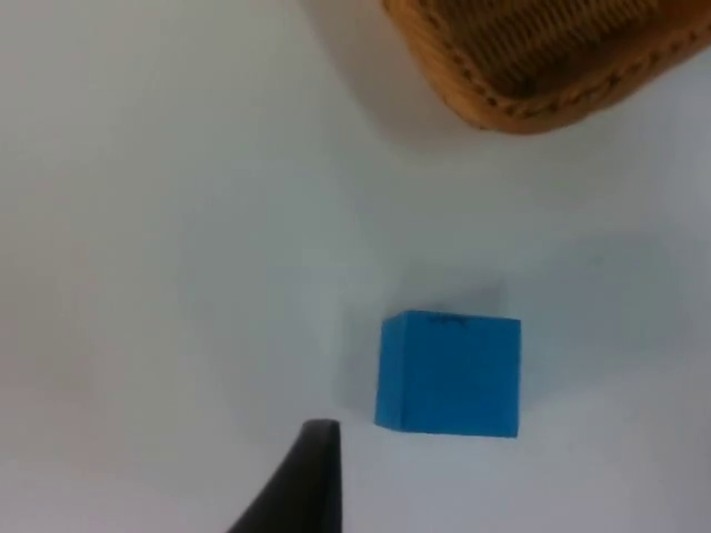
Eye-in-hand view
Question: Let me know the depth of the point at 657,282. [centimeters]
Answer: 34.7

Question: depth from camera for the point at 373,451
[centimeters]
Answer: 30.8

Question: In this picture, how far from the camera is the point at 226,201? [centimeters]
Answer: 31.8

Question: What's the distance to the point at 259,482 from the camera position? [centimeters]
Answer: 29.8

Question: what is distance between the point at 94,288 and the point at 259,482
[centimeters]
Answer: 11.2

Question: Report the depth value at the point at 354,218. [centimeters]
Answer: 32.7

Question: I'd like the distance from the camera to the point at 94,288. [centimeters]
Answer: 30.1

